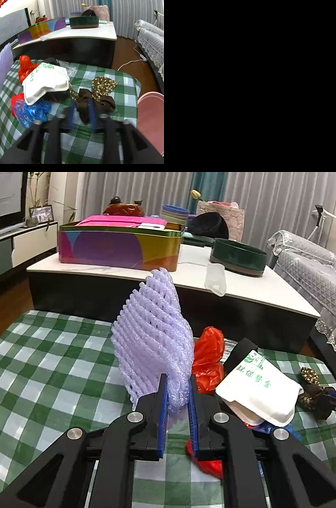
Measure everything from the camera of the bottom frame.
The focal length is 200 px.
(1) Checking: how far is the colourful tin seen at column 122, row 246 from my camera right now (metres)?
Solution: 0.302 m
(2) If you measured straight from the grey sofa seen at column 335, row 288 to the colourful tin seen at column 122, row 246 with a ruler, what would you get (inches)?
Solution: 40.9 in
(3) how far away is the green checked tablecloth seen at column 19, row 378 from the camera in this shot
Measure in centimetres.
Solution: 22.6 cm
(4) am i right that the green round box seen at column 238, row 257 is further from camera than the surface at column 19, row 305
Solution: No
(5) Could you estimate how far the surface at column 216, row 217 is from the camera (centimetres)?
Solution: 60.0 cm
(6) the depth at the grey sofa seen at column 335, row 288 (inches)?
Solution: 28.1 in
